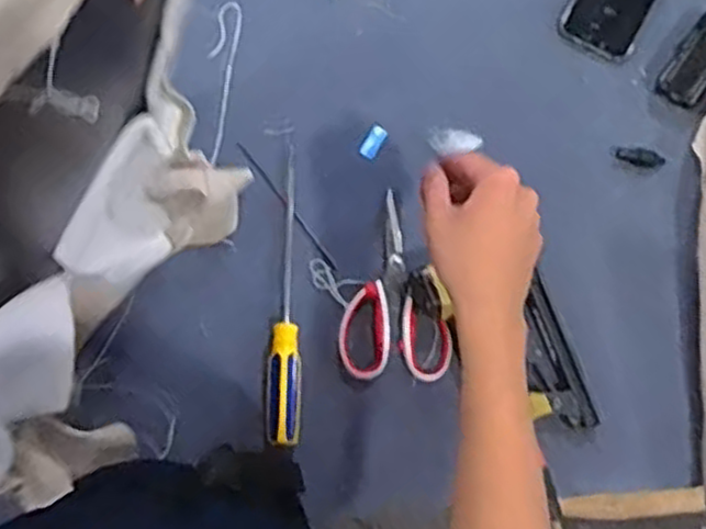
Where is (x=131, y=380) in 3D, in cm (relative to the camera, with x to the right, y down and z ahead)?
(-20.4, 10.7, 72.9)

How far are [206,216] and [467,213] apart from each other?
0.999 ft

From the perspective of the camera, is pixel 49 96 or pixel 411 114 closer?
pixel 49 96

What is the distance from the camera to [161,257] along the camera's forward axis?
0.741 meters

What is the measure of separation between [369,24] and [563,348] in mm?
394

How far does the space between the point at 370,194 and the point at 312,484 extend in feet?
0.945

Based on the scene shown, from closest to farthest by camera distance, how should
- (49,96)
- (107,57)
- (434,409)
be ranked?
(49,96), (107,57), (434,409)

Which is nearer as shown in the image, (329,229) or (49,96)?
(49,96)

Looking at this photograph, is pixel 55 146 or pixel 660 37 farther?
pixel 660 37

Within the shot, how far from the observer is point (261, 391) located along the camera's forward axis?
74.2cm

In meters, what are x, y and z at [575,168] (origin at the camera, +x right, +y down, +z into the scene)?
(0.226, -0.097, 0.818)

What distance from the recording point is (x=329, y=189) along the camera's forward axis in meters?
0.810

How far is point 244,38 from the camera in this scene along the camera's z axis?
0.846 metres

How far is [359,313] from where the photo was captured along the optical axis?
77.6cm

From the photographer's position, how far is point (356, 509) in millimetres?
737

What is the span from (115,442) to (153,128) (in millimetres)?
273

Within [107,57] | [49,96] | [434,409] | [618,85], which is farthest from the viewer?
[618,85]

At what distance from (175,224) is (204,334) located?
10.8 centimetres

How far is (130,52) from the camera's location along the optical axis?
63.0cm

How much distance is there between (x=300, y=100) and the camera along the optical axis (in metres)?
0.836

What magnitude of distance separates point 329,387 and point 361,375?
32 millimetres

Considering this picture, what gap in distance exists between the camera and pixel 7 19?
36.8cm

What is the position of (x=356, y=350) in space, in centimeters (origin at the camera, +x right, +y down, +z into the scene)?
(0.3, 8.3, 76.6)
